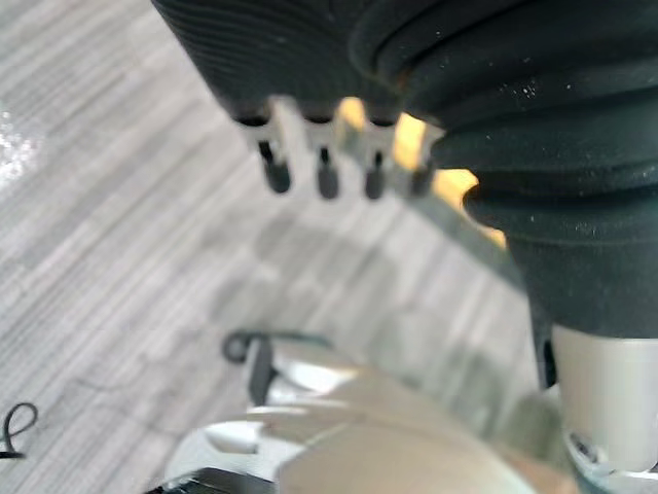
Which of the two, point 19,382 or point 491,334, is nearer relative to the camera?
point 19,382

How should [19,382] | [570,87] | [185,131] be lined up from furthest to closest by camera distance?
[185,131], [19,382], [570,87]

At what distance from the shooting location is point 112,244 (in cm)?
47.9

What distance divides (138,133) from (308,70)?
565mm

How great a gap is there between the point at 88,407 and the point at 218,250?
274 millimetres

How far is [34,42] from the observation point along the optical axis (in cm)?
50.9

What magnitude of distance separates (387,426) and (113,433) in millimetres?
422

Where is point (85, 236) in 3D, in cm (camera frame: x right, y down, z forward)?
(-37.8, -3.5, 47.2)

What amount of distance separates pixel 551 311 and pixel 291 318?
46.2cm

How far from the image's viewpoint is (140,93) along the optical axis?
53.2 centimetres

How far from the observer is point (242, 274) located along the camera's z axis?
513 mm

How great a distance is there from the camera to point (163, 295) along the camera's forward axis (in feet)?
1.58

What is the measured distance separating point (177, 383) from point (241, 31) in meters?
0.50

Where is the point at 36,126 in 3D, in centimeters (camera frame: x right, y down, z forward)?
(-47.1, -21.0, 48.6)

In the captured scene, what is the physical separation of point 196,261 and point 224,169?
16.7cm

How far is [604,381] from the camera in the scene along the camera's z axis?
77mm

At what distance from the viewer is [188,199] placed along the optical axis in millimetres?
516

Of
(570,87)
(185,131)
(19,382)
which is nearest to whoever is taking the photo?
(570,87)

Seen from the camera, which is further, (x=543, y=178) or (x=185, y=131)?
(x=185, y=131)

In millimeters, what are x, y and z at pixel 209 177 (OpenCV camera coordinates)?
(-216, -139, 530)

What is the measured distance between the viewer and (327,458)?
0.562ft

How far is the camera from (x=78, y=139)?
0.50 meters

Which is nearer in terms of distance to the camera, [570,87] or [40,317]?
[570,87]
